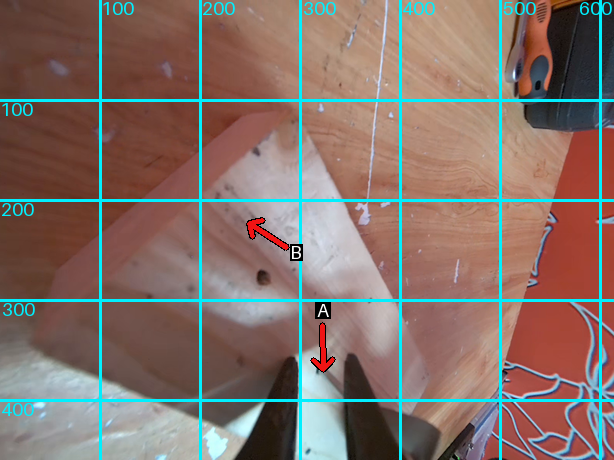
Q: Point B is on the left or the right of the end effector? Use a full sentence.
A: The side of the gripper that point B is on is the left.
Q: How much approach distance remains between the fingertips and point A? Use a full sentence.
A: The along-axis distance from the fingertips to point A works out to 0.7 cm.
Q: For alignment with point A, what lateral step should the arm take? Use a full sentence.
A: In the left-right direction, point A is displaced from the claw by 0.2 cm to the right.
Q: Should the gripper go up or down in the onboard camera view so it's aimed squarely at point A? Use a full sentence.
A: To point straight at point A, the robot's hand shifts in its camera picture down.
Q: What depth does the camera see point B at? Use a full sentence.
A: Measured from the camera, point B is 7.4 cm away.
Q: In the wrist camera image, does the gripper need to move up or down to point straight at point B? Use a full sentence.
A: The gripper, to aim squarely at point B, must move in the image up.
